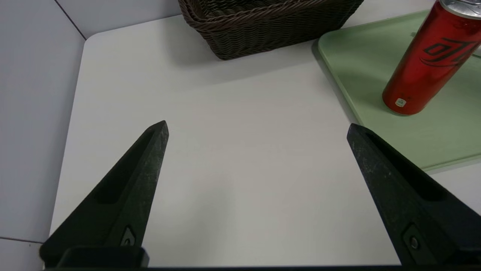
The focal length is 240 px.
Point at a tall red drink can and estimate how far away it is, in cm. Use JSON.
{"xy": [446, 41], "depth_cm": 23.2}
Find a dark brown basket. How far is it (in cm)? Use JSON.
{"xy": [246, 27], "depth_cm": 34.7}
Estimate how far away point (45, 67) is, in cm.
37.8
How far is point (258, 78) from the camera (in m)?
0.397
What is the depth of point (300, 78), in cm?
38.8
